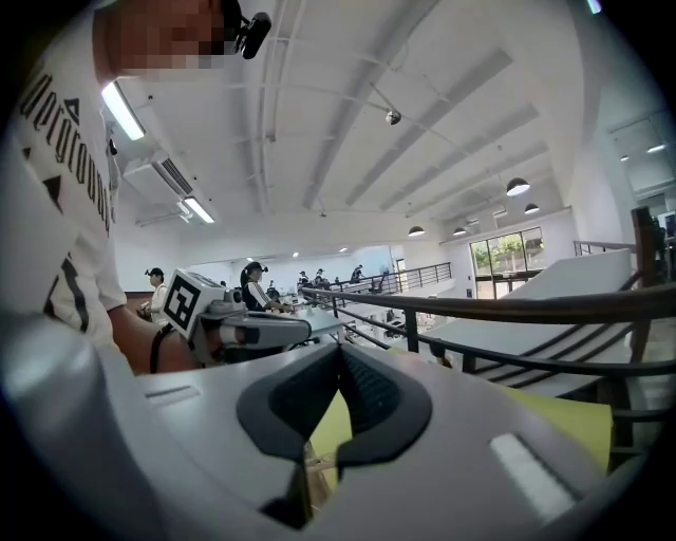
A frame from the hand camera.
[request] Point <356, 299> — depth?
[reply] 1.51 m or so.
[request] What's farther from the viewpoint: point <244, 159> or point <402, 208>?
[reply] Point <402, 208> is deeper.
[request] Say which is more distant from the camera: point <364, 226> or point <354, 123>.
[reply] That would be point <364, 226>.
[request] Point <247, 167>: less than 6 m from camera? Yes or no?
[reply] yes
[request] Guess how far point <205, 200> is from the lens.
[reply] About 2.89 m from the camera.
[request] Judging from the image, how far is point <205, 200> from point <402, 208>?
[reply] approx 6.37 m
